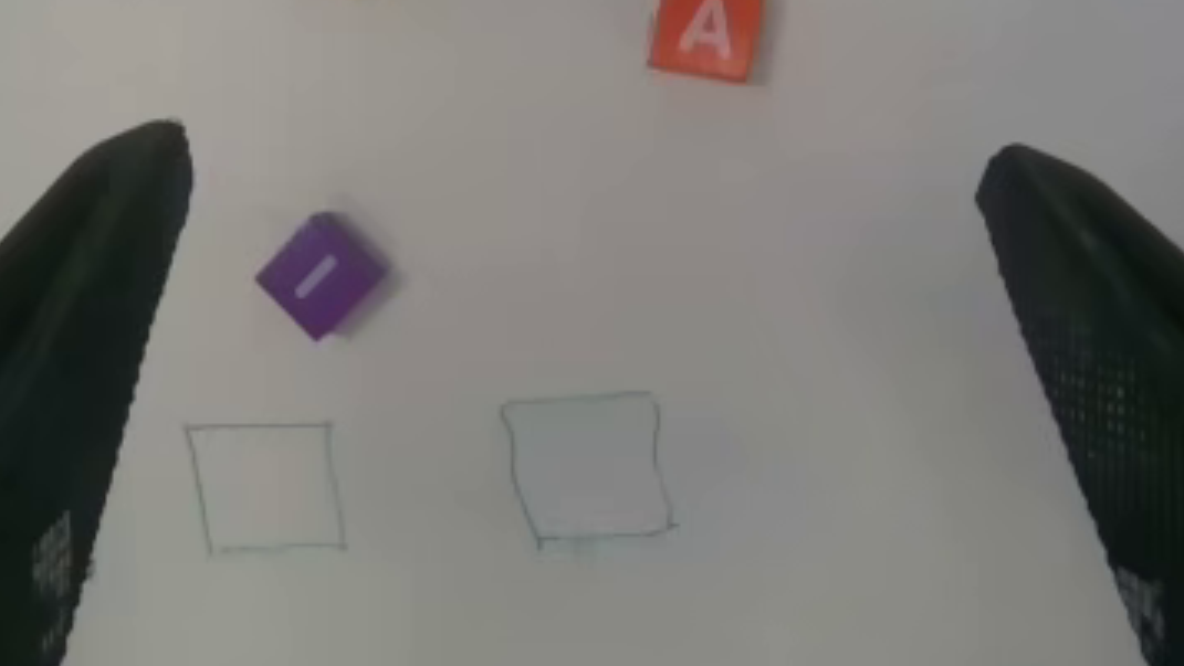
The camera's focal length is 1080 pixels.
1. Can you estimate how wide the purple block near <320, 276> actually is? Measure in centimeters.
3.2 centimeters
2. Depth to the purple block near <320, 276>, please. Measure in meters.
0.344 meters
